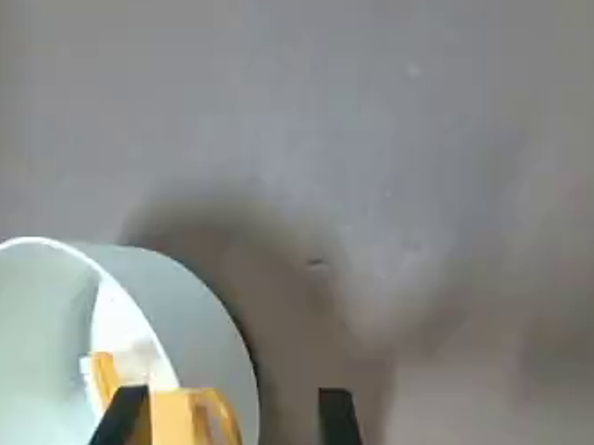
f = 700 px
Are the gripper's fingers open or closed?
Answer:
open
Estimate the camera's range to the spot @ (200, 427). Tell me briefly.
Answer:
176 millimeters.
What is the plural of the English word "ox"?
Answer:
oxen
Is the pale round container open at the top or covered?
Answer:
open at the top
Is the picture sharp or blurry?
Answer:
blurry
